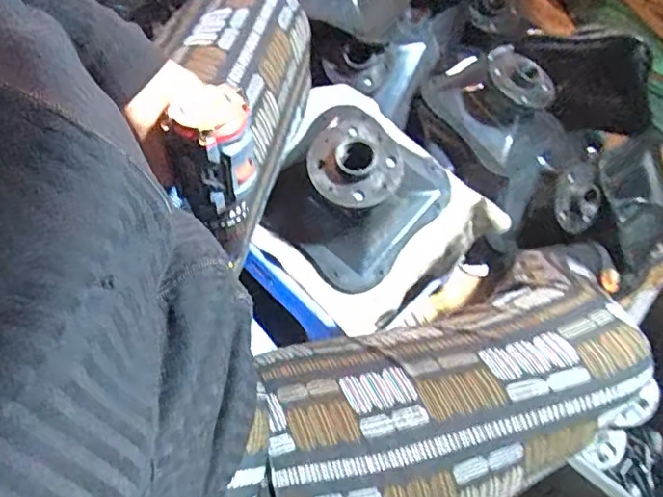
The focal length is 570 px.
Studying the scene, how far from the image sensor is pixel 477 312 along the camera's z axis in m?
0.493

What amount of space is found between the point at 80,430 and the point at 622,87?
91.8 centimetres

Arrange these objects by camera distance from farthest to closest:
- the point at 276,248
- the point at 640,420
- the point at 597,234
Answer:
the point at 597,234
the point at 640,420
the point at 276,248

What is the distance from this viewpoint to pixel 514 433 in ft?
1.379

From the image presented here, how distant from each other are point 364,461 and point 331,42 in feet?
1.882

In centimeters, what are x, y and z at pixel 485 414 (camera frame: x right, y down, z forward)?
(11.2, 12.1, 42.1)

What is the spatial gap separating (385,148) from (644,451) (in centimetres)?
54.4

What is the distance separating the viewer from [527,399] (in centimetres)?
42.2

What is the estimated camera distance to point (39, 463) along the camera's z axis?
0.209m

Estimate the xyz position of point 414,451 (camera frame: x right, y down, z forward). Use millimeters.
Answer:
(60, 145, 414)

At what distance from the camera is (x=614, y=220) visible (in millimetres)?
910

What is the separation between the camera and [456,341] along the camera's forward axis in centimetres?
45.8

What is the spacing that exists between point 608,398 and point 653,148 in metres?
0.713

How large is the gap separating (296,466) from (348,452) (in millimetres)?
39

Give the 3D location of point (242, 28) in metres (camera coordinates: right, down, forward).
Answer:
(-0.089, -0.220, 0.572)

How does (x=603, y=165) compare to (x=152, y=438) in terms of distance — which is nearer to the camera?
(x=152, y=438)

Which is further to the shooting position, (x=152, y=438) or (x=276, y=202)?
(x=276, y=202)

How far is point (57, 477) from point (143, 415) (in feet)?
0.138

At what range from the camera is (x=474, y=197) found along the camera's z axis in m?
0.690

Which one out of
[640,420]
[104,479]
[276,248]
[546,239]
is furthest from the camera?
[546,239]

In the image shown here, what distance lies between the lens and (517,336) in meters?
0.451

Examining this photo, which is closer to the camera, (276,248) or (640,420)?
(276,248)

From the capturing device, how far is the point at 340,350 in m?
0.494
